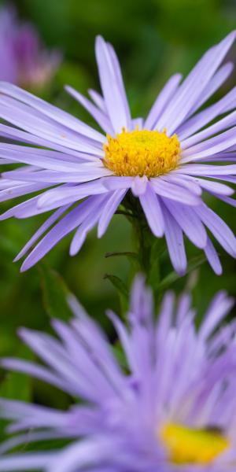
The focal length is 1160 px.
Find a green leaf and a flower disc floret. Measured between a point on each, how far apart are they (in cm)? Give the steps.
Green leaf: at (55, 294), depth ≈ 19.4 cm
Flower disc floret: at (141, 153), depth ≈ 19.4 cm
Difference in the image plane ≈ 2.8 cm
Depth difference = 19.4 - 19.4 = 0.0 cm
Distance = sqrt(difference in the image plane^2 + depth difference^2) = sqrt(2.8^2 + 0.0^2) = 2.8 cm
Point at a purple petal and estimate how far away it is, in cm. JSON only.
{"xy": [112, 86], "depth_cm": 20.9}
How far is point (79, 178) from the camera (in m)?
0.182
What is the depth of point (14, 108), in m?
0.191
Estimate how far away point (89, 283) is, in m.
0.273
